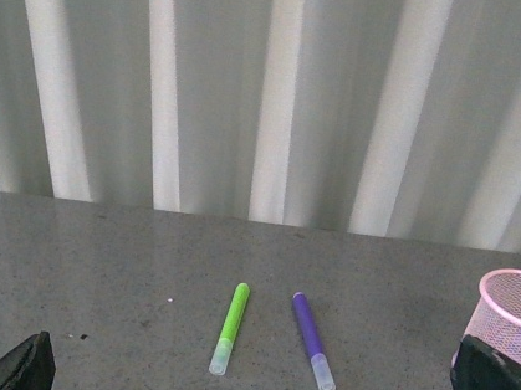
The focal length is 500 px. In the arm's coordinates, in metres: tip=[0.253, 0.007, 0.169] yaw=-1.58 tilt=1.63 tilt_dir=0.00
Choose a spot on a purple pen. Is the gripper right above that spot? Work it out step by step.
Purple pen: pixel (307, 324)
Going straight down, the gripper lands: below the picture
Gap right in the picture: about 0.103 m
Gap up in the picture: about 0.338 m
Picture right, in the arm's axes = (cos(yaw), sin(yaw)) = (cos(-1.58), sin(-1.58)) = (-0.009, -1.000)
Picture up, in the arm's axes = (-sin(yaw), cos(yaw)) = (1.000, -0.009)
Move = gap right * picture right + gap up * picture up = 0.103 * (-0.009, -1.000) + 0.338 * (1.000, -0.009) = (0.337, -0.106) m
Goal = tip + move = (0.253, 0.007) + (0.337, -0.106) = (0.590, -0.099) m
Distance to move = sqrt(0.337^2 + (-0.106)^2) = 0.353 m
Lined up (within 0.02 m)? 0.353 >= 0.02, so no
